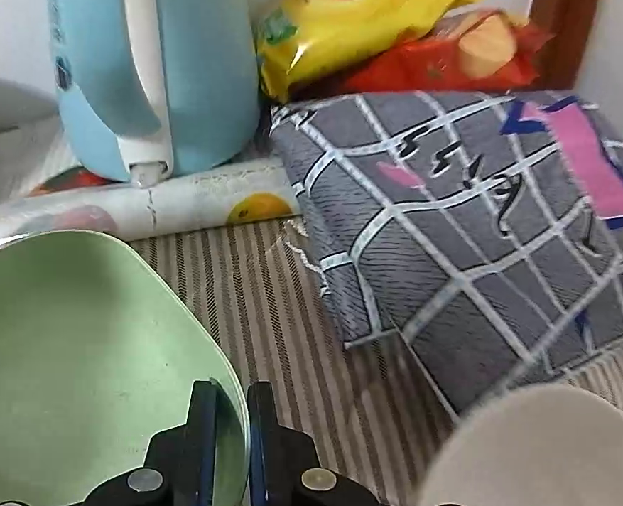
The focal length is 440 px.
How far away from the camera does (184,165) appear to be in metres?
0.261

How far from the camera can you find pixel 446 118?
23.4cm

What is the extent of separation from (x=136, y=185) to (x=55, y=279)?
0.377ft

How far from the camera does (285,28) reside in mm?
292

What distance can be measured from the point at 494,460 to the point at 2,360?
194 millimetres

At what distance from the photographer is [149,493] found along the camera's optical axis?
0.065 m

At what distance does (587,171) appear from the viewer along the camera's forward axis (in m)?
0.243

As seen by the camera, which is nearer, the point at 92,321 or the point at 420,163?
the point at 92,321

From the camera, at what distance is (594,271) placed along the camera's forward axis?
22.2cm

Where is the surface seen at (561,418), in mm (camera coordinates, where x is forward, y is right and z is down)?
(147, 105, 63)

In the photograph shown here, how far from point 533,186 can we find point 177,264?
219 millimetres

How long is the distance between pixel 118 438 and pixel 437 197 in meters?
0.185

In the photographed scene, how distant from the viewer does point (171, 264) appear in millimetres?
242

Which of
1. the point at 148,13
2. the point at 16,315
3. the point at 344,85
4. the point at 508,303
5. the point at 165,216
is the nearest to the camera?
the point at 16,315

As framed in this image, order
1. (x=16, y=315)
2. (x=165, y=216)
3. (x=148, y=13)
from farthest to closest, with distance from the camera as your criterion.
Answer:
1. (x=165, y=216)
2. (x=148, y=13)
3. (x=16, y=315)

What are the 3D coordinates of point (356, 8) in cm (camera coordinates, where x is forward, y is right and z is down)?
(28.5, 4.0, -17.8)

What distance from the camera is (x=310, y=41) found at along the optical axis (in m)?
0.287

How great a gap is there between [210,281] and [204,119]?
0.330 ft

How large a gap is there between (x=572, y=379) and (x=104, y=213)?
11.31 inches

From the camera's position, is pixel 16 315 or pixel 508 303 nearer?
pixel 16 315

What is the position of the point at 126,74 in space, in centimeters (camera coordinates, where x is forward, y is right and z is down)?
(16.8, -7.8, -8.0)

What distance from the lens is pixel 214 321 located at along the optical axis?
0.220 metres

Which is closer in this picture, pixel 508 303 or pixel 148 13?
pixel 508 303
